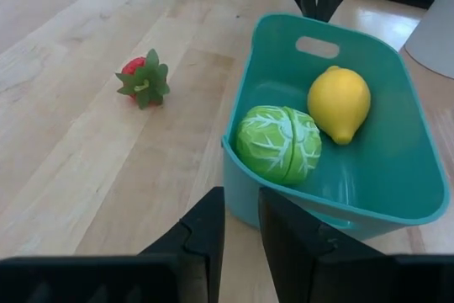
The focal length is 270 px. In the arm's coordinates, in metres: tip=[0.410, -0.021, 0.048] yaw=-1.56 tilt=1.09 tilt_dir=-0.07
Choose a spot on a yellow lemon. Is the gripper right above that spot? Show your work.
Yellow lemon: pixel (339, 103)
Where the gripper would land: (222, 252)
Offset right in the image ≈ 0.074 m
Offset up in the image ≈ 0.092 m
Image right, in the arm's axes = (cos(yaw), sin(yaw)) = (cos(-1.56), sin(-1.56)) = (0.011, -1.000)
Image up, in the arm's axes = (-sin(yaw), cos(yaw)) = (1.000, 0.011)
Move = offset right × image right + offset up × image up = 0.074 × (0.011, -1.000) + 0.092 × (1.000, 0.011) = (0.093, -0.073) m
Target = tip + move = (0.410, -0.021) + (0.093, -0.073) = (0.503, -0.094) m
Distance to move = √(0.093² + (-0.073)²) = 0.118 m
Lined up (within 0.02 m)? 0.118 ≥ 0.02, so no
